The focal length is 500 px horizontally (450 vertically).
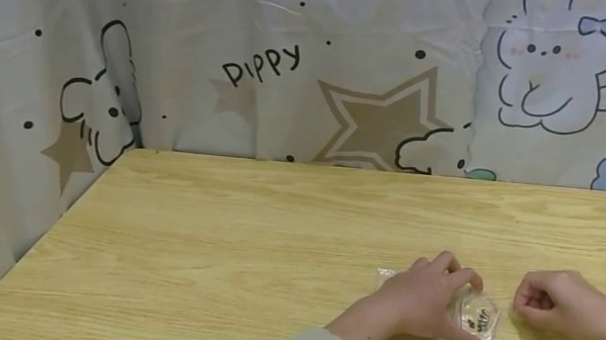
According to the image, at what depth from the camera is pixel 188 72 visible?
74.8 centimetres

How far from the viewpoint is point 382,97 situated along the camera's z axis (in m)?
0.66

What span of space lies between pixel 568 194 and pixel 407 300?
366 millimetres

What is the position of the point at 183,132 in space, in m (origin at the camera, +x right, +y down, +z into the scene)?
(-0.179, -0.065, 0.801)

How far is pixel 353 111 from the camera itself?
2.266 ft

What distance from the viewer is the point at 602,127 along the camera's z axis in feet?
2.06

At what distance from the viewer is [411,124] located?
68.4cm

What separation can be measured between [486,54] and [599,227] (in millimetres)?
295

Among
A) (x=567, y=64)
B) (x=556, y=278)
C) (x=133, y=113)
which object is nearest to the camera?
(x=556, y=278)

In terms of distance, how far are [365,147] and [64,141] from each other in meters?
0.40

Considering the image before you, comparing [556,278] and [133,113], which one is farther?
[133,113]

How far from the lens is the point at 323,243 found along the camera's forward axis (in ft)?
2.11

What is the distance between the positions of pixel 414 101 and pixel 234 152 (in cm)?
29.6

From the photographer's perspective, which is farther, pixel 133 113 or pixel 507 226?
pixel 133 113

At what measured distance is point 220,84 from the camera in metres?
0.74

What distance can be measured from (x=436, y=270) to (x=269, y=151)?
0.34 metres

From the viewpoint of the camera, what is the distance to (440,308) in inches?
19.15

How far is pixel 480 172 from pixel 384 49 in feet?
0.84

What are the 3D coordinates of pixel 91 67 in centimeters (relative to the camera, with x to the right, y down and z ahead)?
(-28.7, -15.9, 73.0)

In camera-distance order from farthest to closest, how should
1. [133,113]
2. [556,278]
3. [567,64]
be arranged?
[133,113]
[567,64]
[556,278]

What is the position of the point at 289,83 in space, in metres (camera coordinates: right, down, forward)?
(-0.018, -0.132, 0.686)

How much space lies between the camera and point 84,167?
755 millimetres
